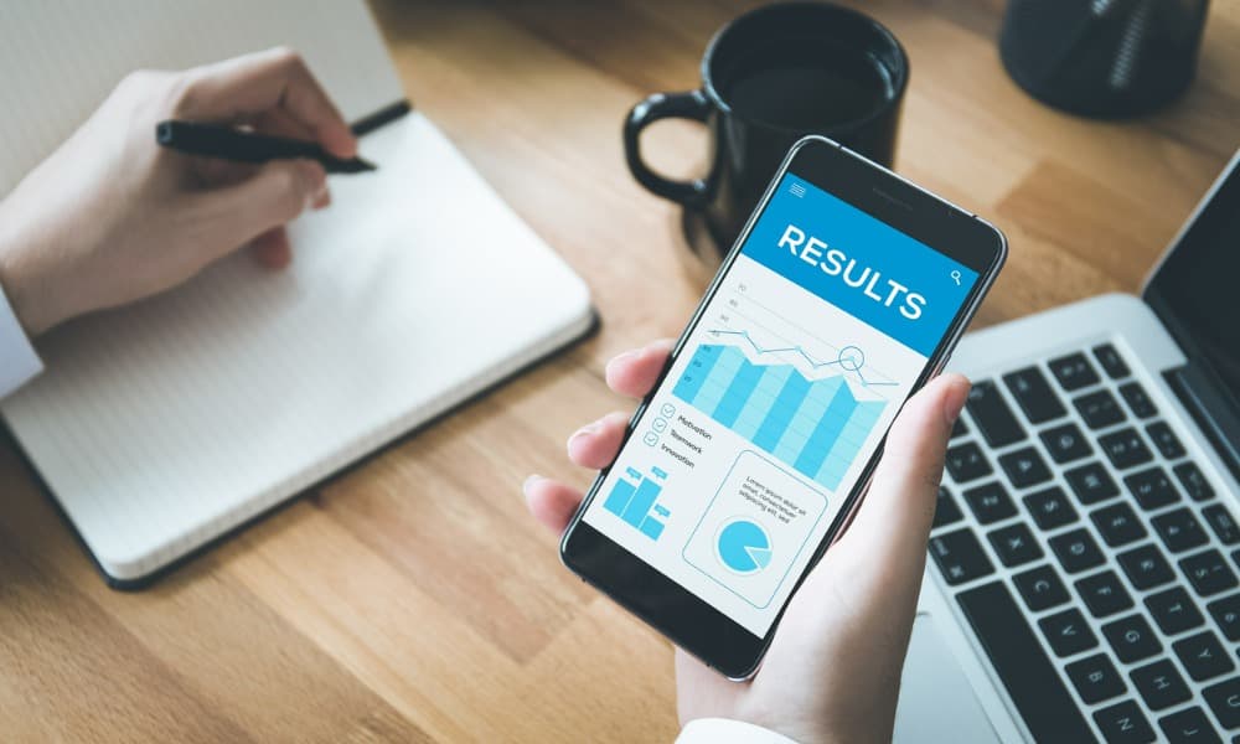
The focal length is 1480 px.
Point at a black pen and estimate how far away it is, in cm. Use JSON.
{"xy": [247, 146], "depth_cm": 76.7}
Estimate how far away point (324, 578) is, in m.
0.716
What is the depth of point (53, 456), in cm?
73.3
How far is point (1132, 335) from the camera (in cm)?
72.0
